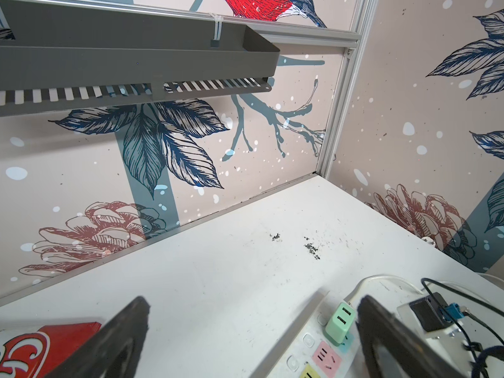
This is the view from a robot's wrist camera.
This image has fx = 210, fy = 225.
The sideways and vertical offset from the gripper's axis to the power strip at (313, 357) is 94mm right and 271mm down.
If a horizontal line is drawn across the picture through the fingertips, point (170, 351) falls below it.
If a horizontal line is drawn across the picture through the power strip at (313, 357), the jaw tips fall above it.
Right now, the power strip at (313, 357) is 309mm from the gripper tips.
